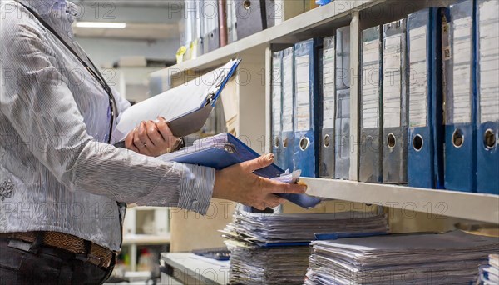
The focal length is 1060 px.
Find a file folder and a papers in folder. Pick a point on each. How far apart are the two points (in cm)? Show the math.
File folder: at (426, 99), depth ≈ 176.0 cm
Papers in folder: at (231, 156), depth ≈ 192.9 cm
Gap in the image plane ≈ 34.0 cm
Depth gap = 192.9 − 176.0 = 16.9 cm
Straight-line distance = √(gap in the image plane² + depth gap²) = √(34.0² + 16.9²) = 38.0 cm
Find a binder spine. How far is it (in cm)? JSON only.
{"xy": [394, 103], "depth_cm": 185.8}
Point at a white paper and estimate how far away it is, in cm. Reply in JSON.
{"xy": [173, 102], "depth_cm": 227.0}
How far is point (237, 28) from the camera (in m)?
2.613
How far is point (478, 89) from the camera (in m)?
1.646
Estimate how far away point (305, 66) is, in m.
2.181
